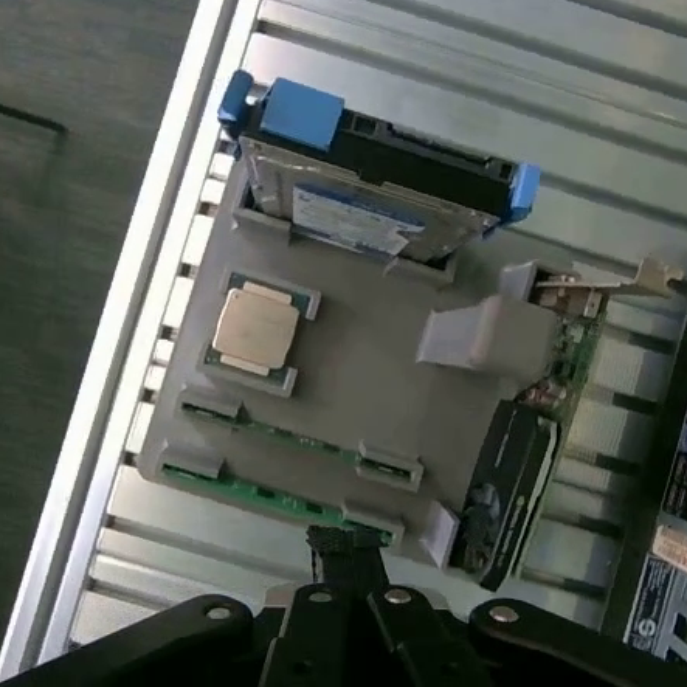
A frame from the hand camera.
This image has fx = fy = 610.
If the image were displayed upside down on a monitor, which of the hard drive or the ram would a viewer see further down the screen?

the hard drive

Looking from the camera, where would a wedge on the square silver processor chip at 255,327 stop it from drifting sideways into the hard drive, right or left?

right

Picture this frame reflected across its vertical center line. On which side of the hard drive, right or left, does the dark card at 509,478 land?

left

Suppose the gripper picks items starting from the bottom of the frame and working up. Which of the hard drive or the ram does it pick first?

the ram

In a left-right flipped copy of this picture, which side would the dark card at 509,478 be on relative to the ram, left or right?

left

